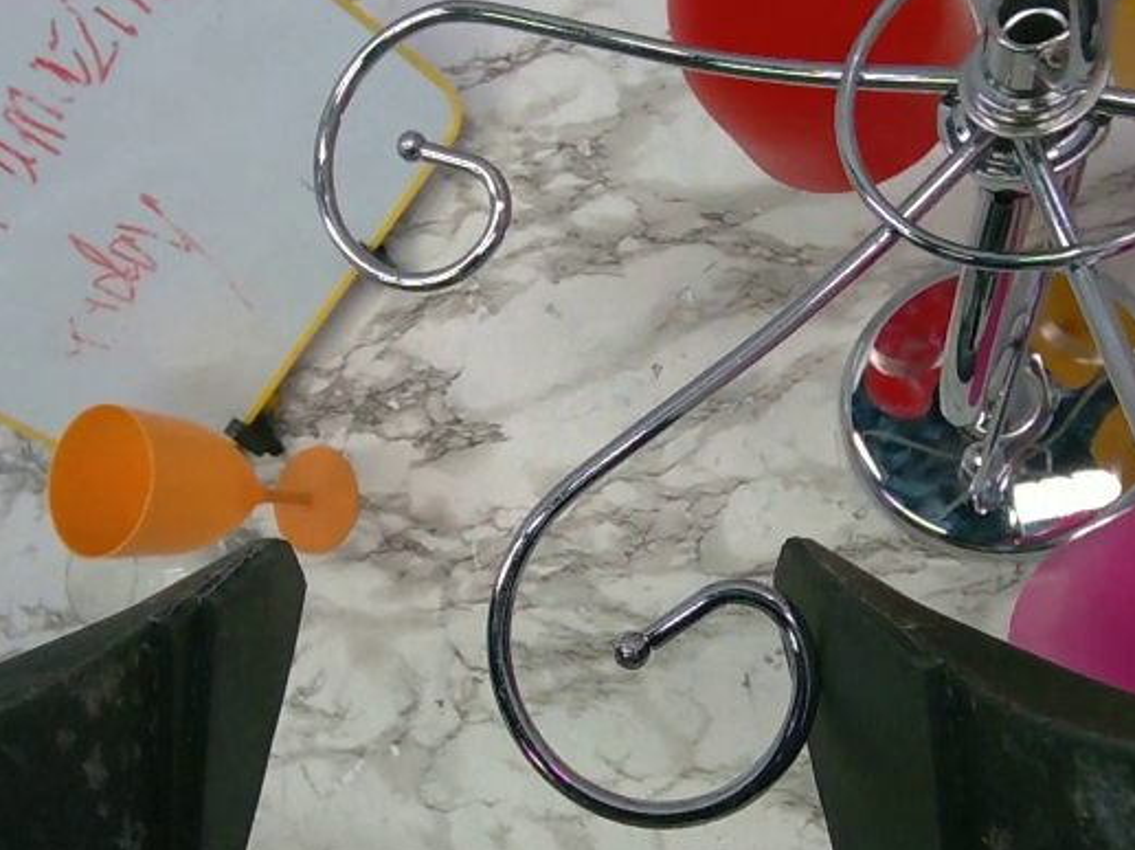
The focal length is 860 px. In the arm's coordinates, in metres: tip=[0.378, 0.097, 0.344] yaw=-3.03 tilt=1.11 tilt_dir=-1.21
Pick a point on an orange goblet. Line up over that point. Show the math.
Orange goblet: at (161, 466)
Spot straight below the gripper: (848, 584)
Offset right in the picture ≈ -0.306 m
Offset up in the picture ≈ 0.065 m
Picture right, in the arm's axes = (cos(yaw), sin(yaw)) = (cos(-3.03), sin(-3.03)) = (-0.994, -0.111)
Picture up, in the arm's axes = (-sin(yaw), cos(yaw)) = (0.111, -0.994)
Move = offset right · picture right + offset up · picture up = -0.306 · (-0.994, -0.111) + 0.065 · (0.111, -0.994) = (0.311, -0.031) m
New position = tip + move = (0.378, 0.097) + (0.311, -0.031) = (0.689, 0.066) m
Length of the move = √(0.311² + (-0.031)²) = 0.313 m
Lined up to begin with (within 0.02 m)? 0.313 ≥ 0.02, so no
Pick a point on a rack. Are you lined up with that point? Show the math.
Rack: at (1030, 99)
Spot straight below the gripper: (848, 584)
Offset right in the picture ≈ 0.088 m
Offset up in the picture ≈ 0.093 m
Picture right, in the arm's axes = (cos(yaw), sin(yaw)) = (cos(-3.03), sin(-3.03)) = (-0.994, -0.111)
Picture up, in the arm's axes = (-sin(yaw), cos(yaw)) = (0.111, -0.994)
Move = offset right · picture right + offset up · picture up = 0.088 · (-0.994, -0.111) + 0.093 · (0.111, -0.994) = (-0.077, -0.102) m
New position = tip + move = (0.378, 0.097) + (-0.077, -0.102) = (0.301, -0.005) m
Length of the move = √((-0.077)² + (-0.102)²) = 0.128 m
Lined up (within 0.02 m)? 0.128 ≥ 0.02, so no
